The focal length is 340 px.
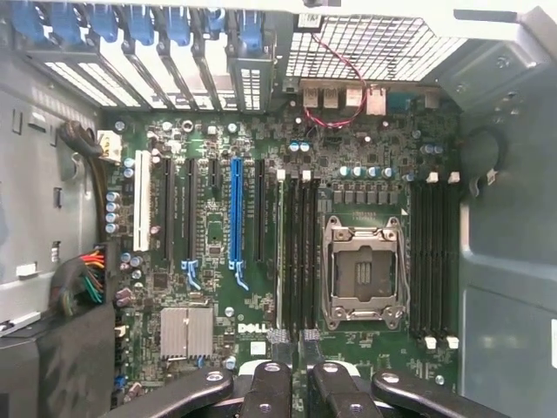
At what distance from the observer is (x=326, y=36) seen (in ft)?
0.705

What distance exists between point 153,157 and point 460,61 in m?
0.251

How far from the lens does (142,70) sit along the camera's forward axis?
226 mm

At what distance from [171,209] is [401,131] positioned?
22.4 cm

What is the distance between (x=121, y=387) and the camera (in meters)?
0.298

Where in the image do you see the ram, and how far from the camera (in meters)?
[280,252], 0.310 meters

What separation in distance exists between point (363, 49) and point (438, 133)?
13.7 centimetres

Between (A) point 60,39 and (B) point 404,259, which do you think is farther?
(B) point 404,259

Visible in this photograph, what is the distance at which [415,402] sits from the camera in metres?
0.088

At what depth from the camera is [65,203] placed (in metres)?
0.255

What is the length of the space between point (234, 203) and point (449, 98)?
22.0 cm

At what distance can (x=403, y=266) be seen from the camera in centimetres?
31.2

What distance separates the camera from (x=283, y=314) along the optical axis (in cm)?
30.8

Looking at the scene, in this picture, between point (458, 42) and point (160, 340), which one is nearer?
point (458, 42)

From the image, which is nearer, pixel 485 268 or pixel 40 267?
pixel 40 267

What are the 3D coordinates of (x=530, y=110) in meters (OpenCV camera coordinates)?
(0.178, -0.073, 0.239)

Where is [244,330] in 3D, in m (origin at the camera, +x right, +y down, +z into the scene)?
(-0.030, 0.106, 0.309)

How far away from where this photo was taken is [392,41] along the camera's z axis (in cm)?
22.0
